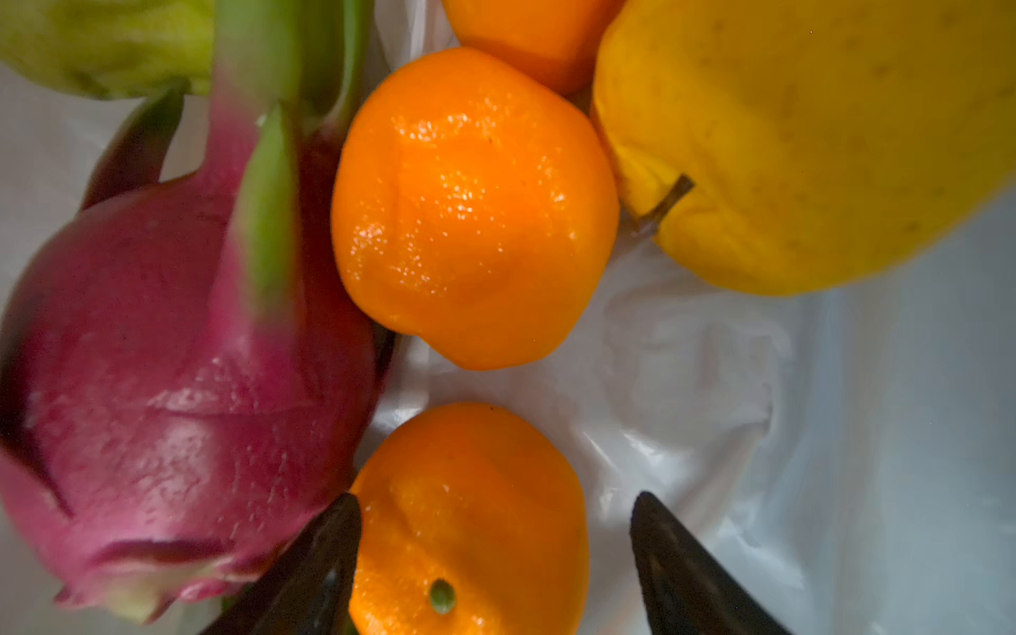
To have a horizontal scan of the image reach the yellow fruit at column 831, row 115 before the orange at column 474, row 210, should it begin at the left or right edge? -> Right
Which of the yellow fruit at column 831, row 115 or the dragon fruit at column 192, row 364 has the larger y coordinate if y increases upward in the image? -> The yellow fruit
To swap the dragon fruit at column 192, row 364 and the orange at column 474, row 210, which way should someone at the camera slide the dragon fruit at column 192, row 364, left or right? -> Right
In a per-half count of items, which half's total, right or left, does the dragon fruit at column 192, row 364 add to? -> Left
